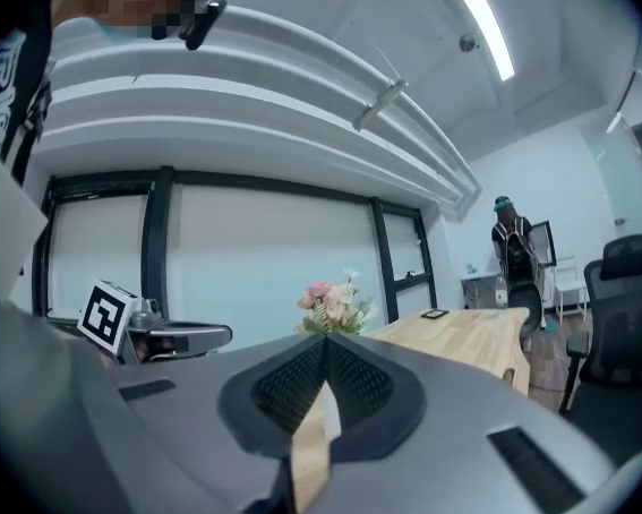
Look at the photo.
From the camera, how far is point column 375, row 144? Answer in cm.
111.3 cm.
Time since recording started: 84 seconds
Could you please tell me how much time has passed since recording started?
84 seconds have passed since recording started.
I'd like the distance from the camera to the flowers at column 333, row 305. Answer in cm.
28.8 cm.
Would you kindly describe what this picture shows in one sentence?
A wide-angle view of an office-like room shows grey gripper parts in the foreground, a bunch of flowers by a light wooden table, a black chair on the right and a person wearing a backpack in the background.
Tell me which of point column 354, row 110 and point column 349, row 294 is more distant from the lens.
Point column 354, row 110.
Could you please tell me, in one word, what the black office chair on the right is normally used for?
Sitting
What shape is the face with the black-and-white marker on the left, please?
The face with the marker is square.
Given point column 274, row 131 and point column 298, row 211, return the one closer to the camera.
Point column 274, row 131.
